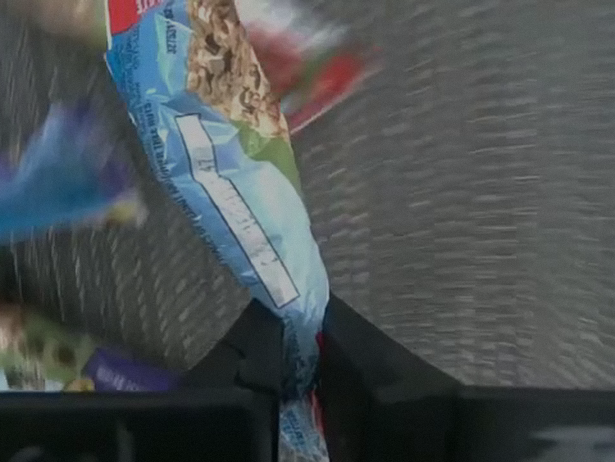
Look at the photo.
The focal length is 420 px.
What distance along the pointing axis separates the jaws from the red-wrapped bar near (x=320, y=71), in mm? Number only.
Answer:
55
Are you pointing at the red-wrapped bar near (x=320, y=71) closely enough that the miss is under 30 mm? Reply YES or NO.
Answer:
NO
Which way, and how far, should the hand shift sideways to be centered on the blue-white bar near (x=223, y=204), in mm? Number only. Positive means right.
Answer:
-16
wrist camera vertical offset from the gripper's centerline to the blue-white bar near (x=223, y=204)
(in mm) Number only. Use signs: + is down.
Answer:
-33
